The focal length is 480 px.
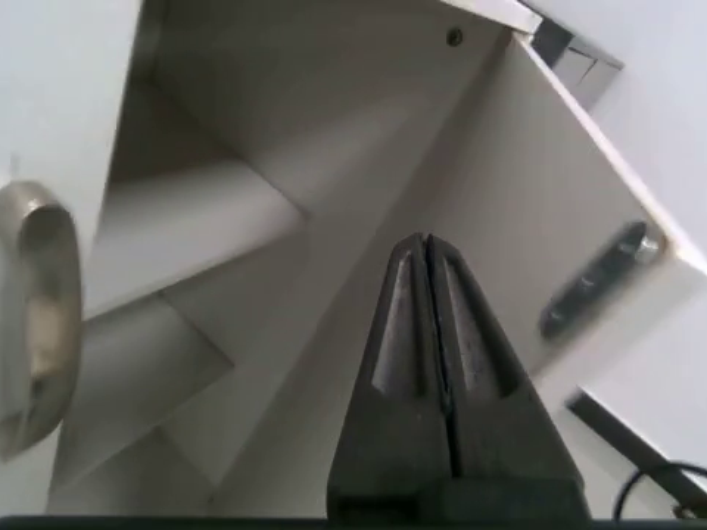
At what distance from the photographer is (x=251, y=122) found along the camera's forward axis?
405 mm

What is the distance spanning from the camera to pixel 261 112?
15.64 inches

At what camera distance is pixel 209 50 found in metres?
0.407

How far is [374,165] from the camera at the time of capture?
36.8cm

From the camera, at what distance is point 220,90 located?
411mm

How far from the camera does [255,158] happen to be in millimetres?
414

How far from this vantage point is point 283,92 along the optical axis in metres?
0.383
